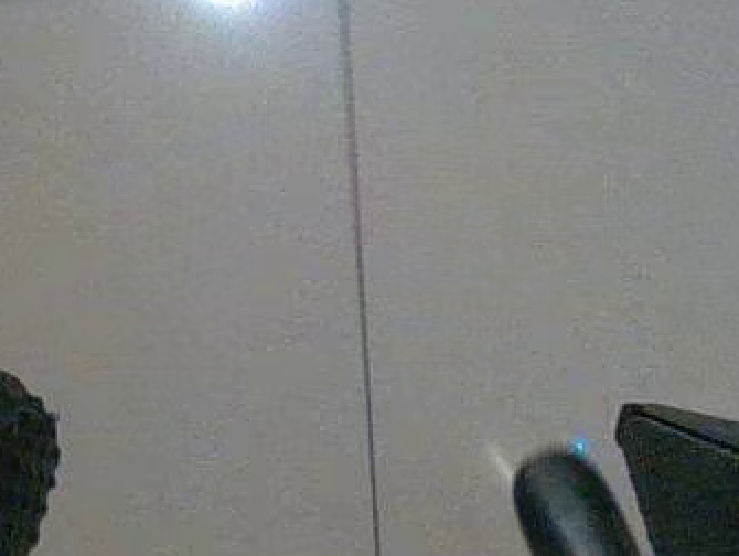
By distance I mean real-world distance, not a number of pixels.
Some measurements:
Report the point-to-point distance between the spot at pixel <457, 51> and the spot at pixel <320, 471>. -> 35.1 cm
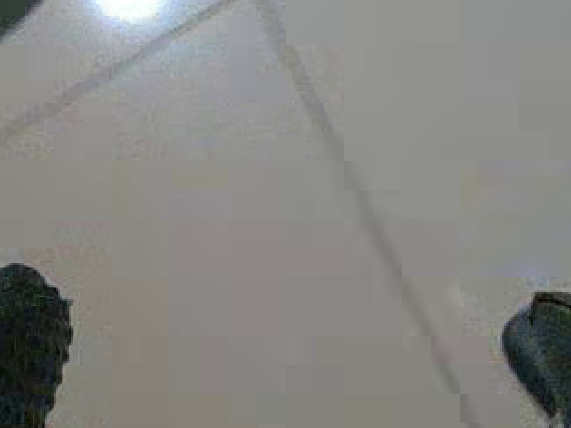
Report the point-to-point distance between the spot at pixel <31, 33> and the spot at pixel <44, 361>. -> 73.9 cm
